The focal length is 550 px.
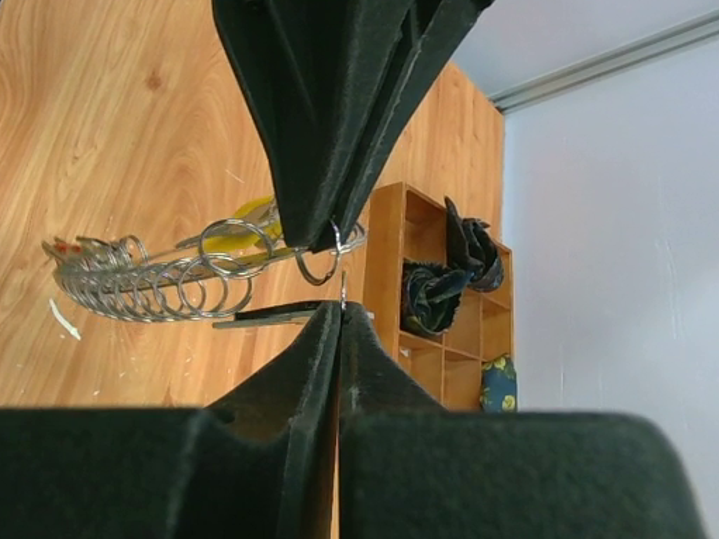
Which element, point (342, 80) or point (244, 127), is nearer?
point (342, 80)

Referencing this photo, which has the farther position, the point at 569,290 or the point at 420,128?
the point at 569,290

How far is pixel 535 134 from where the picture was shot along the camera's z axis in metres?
0.947

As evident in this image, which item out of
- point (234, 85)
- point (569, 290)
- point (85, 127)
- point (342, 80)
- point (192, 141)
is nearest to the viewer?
point (342, 80)

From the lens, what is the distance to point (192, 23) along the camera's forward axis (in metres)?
0.491

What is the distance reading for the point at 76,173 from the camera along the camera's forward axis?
395 mm

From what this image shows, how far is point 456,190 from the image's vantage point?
0.807 metres

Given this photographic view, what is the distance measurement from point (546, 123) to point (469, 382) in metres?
0.506

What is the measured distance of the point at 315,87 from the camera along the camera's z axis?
144 millimetres

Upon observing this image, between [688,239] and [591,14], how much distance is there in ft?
1.221

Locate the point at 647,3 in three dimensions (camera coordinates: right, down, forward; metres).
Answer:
(0.426, -0.392, 0.779)

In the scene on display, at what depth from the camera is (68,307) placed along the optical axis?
0.379m

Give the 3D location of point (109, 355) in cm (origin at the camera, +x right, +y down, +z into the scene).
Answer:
(-17.9, 6.1, 39.5)

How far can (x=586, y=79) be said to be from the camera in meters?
0.908

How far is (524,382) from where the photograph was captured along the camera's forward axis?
0.805 meters

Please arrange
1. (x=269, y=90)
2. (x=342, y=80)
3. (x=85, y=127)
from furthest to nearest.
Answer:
(x=85, y=127)
(x=269, y=90)
(x=342, y=80)

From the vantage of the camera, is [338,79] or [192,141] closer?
[338,79]

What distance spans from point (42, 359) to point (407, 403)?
0.356m

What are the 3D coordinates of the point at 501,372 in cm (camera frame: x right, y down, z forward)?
(17.5, 12.6, 67.5)

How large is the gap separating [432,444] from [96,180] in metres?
0.430

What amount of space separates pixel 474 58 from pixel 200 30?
0.568 m

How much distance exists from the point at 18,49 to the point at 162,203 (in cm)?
14.4

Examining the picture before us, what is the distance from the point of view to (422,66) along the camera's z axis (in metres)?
0.139
